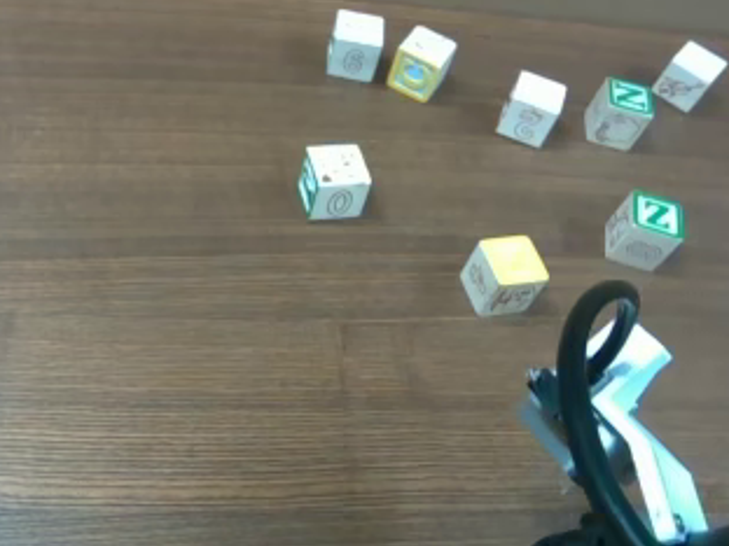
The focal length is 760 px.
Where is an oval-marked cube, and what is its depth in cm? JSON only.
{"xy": [646, 225], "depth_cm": 42.4}
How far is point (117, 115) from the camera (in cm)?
44.9
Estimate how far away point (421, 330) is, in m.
0.401
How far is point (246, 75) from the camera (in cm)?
48.3
